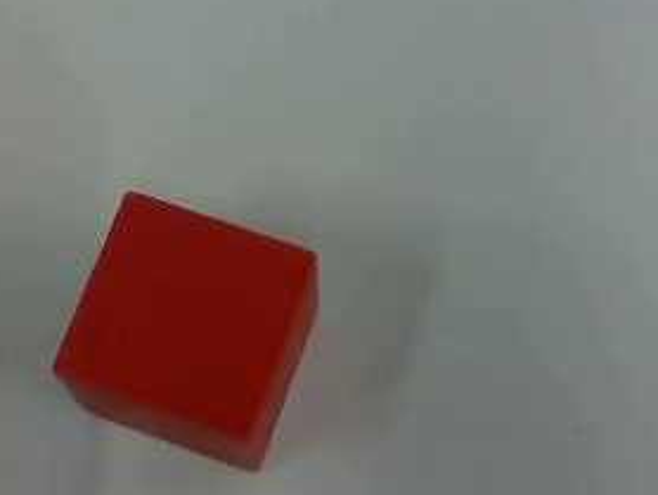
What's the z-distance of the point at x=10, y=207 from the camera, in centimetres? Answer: ~39.5 cm
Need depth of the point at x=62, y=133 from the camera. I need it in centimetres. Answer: ~40.3 cm
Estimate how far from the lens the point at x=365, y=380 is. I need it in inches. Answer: ~15.0 in
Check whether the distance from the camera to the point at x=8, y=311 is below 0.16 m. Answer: no
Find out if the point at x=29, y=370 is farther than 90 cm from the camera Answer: no
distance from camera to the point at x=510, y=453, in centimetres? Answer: ~37.5 cm
